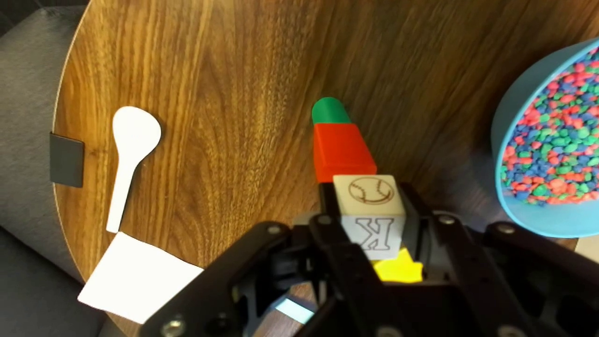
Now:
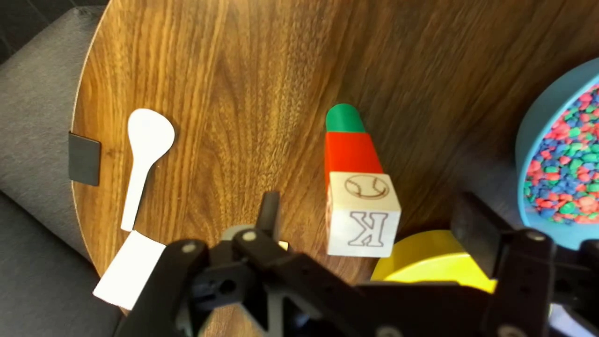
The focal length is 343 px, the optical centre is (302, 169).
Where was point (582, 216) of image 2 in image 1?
[553, 198]
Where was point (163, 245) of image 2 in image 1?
[150, 245]
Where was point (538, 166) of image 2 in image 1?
[513, 152]
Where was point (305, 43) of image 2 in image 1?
[290, 38]
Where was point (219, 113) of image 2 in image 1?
[206, 109]
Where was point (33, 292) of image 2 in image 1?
[6, 306]
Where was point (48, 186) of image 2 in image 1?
[19, 195]
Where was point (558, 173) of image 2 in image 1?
[531, 157]
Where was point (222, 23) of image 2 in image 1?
[207, 19]
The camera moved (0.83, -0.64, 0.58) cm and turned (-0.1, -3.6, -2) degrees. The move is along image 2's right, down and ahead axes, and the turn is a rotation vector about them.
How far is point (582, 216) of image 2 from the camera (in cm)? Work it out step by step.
In image 1: (553, 198)
Lens distortion: small
With the camera's turn undone = (553, 198) rotated by (0.1, 3.6, 2) degrees = (586, 208)
Disparity in y = 208 - 216 = -8 px, too small to triangulate
Depth ≈ 28.3 cm
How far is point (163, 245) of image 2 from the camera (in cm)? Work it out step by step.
In image 1: (150, 245)
Lens distortion: small
With the camera's turn undone = (150, 245) rotated by (0.1, 3.6, 2) degrees = (173, 238)
Disparity in x = 173 - 163 = 10 px
Pixels from centre = 173 - 302 = -129 px
Depth = (focal length * move right - pixels from centre * move ahead) / disparity = (343 * 0.83 - (-129) * 0.58) / 10 = (284.69 - (-74.82)) / 10 = 359.51 / 10 = 36.0 cm
